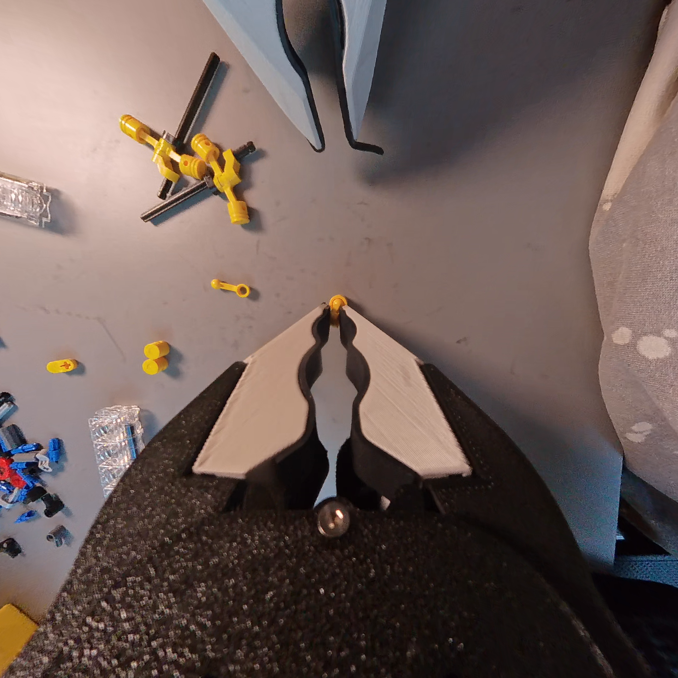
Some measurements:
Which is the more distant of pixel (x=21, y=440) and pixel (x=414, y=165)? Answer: pixel (x=21, y=440)
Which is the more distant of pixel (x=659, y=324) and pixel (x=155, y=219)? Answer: pixel (x=155, y=219)
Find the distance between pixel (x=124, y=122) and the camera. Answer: 5.7 inches
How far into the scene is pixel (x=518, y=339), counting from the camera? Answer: 6.3 inches
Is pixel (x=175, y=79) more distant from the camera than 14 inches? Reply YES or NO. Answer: NO
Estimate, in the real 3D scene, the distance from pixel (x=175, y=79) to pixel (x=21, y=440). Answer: 10.1 inches
